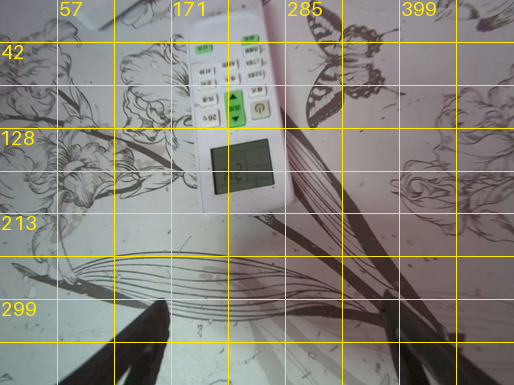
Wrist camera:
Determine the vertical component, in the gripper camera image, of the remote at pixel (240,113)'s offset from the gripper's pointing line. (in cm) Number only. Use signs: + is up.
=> +6.5
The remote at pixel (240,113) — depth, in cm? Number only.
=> 13.5
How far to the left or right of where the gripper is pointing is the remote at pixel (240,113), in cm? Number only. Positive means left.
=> +1.9
